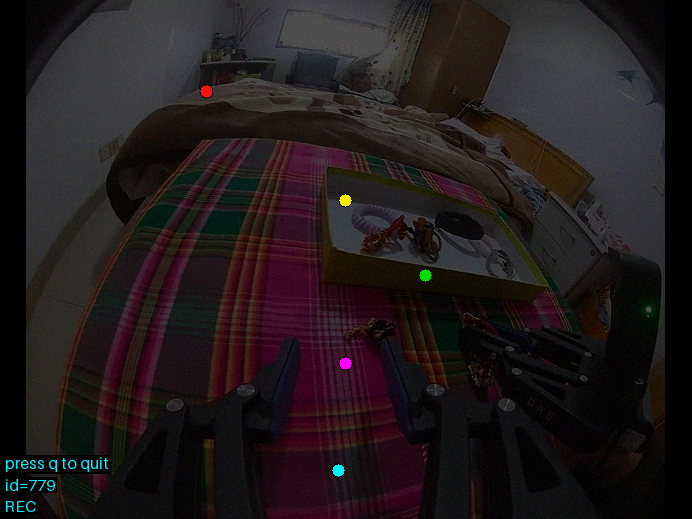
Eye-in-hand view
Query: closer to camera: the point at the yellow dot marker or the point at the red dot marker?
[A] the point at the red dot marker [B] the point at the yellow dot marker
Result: B
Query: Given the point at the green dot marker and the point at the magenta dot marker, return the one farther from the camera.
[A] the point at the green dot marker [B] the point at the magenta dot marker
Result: A
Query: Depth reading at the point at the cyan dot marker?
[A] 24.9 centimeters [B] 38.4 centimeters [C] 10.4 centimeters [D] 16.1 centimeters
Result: C
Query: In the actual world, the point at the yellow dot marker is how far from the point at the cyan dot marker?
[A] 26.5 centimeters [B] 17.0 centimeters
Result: A
